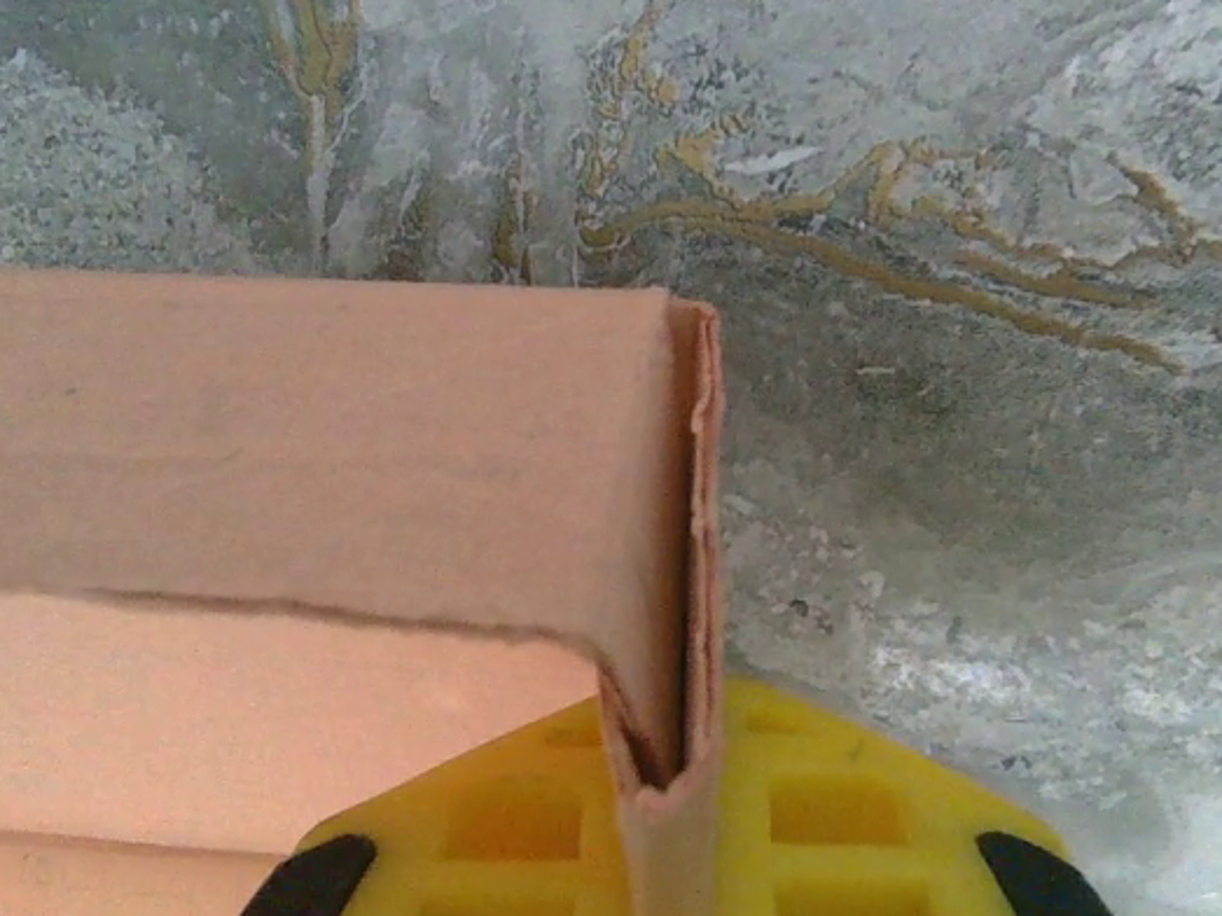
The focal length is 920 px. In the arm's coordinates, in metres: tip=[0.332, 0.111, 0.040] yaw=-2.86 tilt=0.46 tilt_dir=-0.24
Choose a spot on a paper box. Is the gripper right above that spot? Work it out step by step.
Paper box: pixel (255, 468)
Going straight down, the gripper lands at: (750, 620)
Offset right in the image ~ -0.023 m
Offset up in the image ~ 0.034 m
Image right, in the arm's axes = (cos(yaw), sin(yaw)) = (cos(-2.86), sin(-2.86)) = (-0.961, -0.278)
Image up, in the arm's axes = (-sin(yaw), cos(yaw)) = (0.278, -0.961)
Move = offset right * image right + offset up * image up = -0.023 * (-0.961, -0.278) + 0.034 * (0.278, -0.961) = (0.032, -0.026) m
Target = tip + move = (0.332, 0.111) + (0.032, -0.026) = (0.364, 0.085) m
Distance to move = sqrt(0.032**2 + (-0.026)**2) = 0.041 m
Lined up (within 0.02 m)? 0.041 >= 0.02, so no
